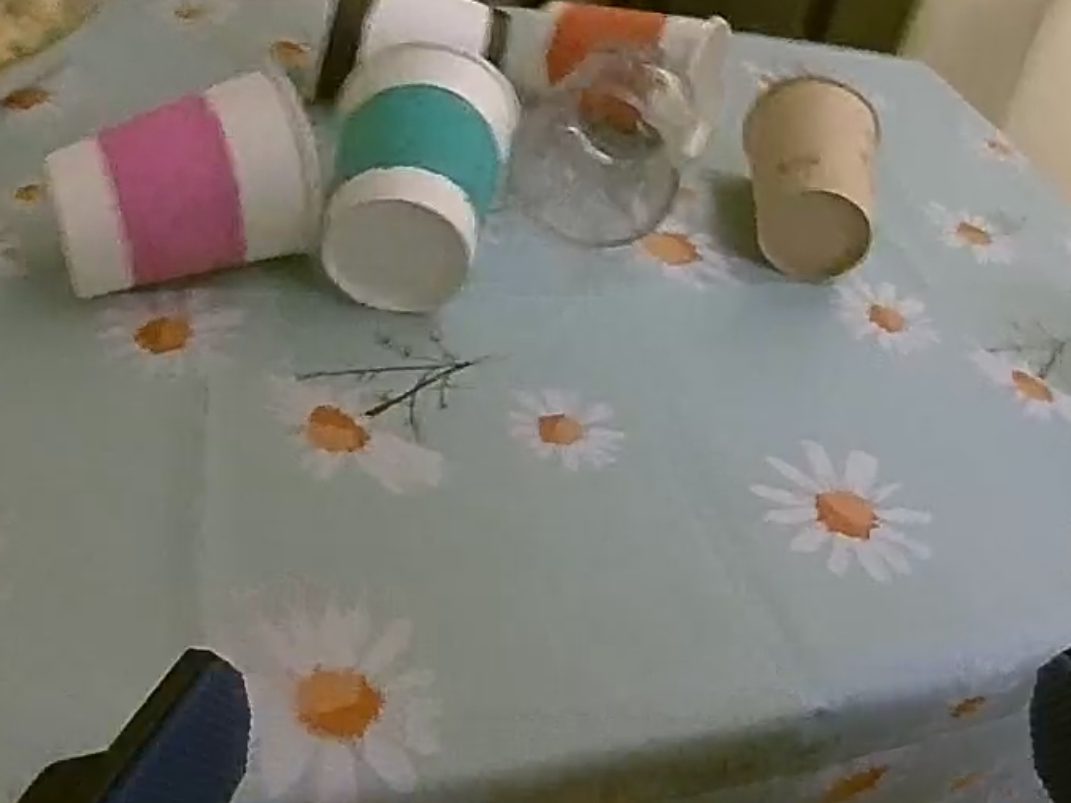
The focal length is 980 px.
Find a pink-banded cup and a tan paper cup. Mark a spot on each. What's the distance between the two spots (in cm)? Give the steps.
Pink-banded cup: pixel (181, 183), depth ≈ 30.0 cm
Tan paper cup: pixel (808, 173), depth ≈ 42.0 cm
Difference in the image plane ≈ 22.9 cm
Depth difference = 42.0 − 30.0 = 12.0 cm
Total distance = √(difference in the image plane² + depth difference²) = √(22.9² + 12.0²) = 25.9 cm
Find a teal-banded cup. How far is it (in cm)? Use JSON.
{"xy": [413, 173], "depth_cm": 32.6}
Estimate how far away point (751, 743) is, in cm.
26.6
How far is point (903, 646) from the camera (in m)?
0.298
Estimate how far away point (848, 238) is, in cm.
42.8
